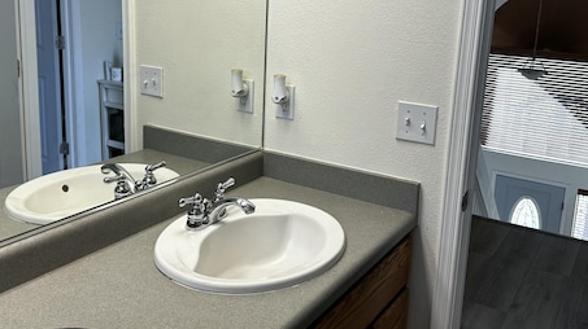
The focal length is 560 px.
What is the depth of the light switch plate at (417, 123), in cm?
165.6
